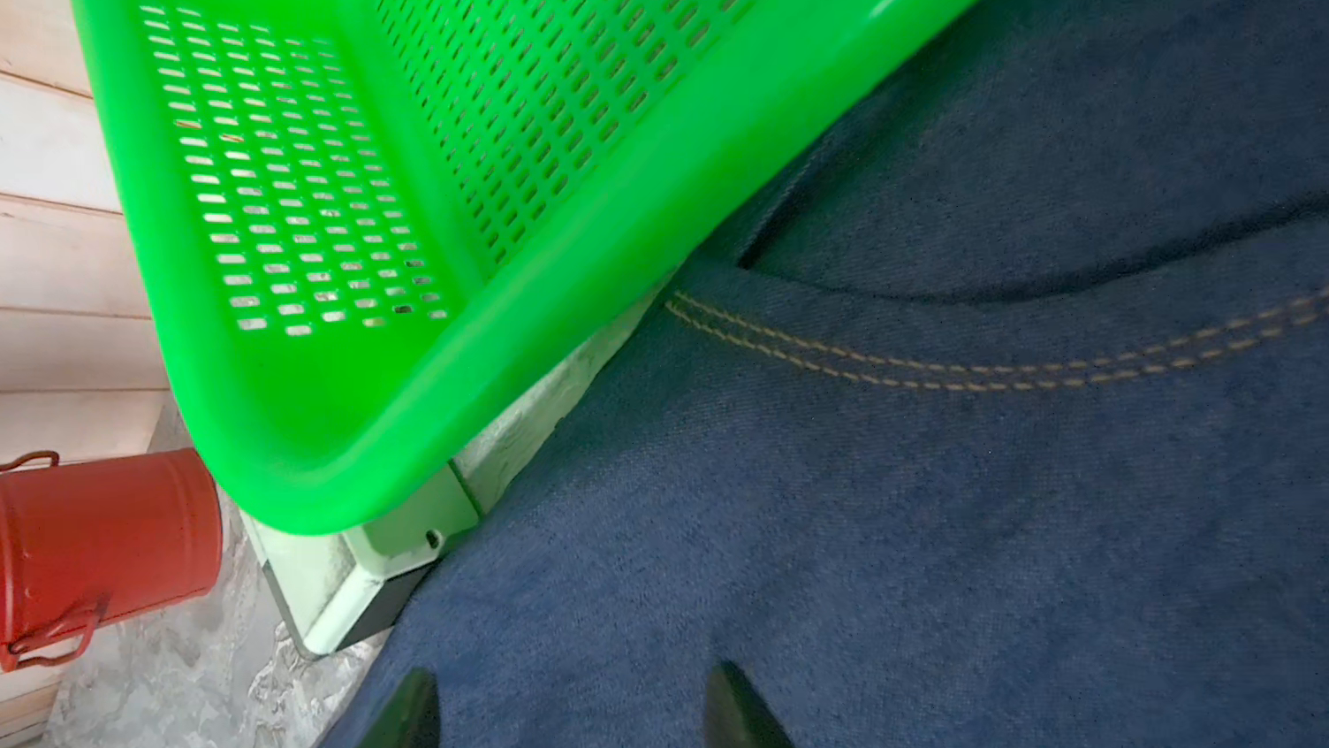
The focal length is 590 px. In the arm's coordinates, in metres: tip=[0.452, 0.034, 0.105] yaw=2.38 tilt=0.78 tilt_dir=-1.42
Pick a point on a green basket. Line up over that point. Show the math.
Green basket: at (458, 70)
Spot straight below the gripper: (772, 560)
Offset right in the image ~ -0.114 m
Offset up in the image ~ 0.150 m
Image right, in the arm's axes = (cos(yaw), sin(yaw)) = (cos(2.38), sin(2.38)) = (-0.724, 0.690)
Image up, in the arm's axes = (-sin(yaw), cos(yaw)) = (-0.690, -0.724)
Move = offset right * image right + offset up * image up = -0.114 * (-0.724, 0.690) + 0.150 * (-0.690, -0.724) = (-0.021, -0.187) m
Goal = tip + move = (0.452, 0.034) + (-0.021, -0.187) = (0.431, -0.153) m
Length of the move = sqrt((-0.021)**2 + (-0.187)**2) = 0.188 m
Lined up before the move (within 0.02 m)? 0.188 >= 0.02, so no
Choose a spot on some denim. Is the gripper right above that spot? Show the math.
Denim: at (1011, 449)
Spot straight below the gripper: (772, 560)
Offset right in the image ~ 0.052 m
Offset up in the image ~ 0.034 m
Image right, in the arm's axes = (cos(yaw), sin(yaw)) = (cos(2.38), sin(2.38)) = (-0.724, 0.690)
Image up, in the arm's axes = (-sin(yaw), cos(yaw)) = (-0.690, -0.724)
Move = offset right * image right + offset up * image up = 0.052 * (-0.724, 0.690) + 0.034 * (-0.690, -0.724) = (-0.061, 0.011) m
Goal = tip + move = (0.452, 0.034) + (-0.061, 0.011) = (0.391, 0.045) m
Length of the move = sqrt((-0.061)**2 + 0.011**2) = 0.062 m
Lined up (within 0.02 m)? 0.062 >= 0.02, so no
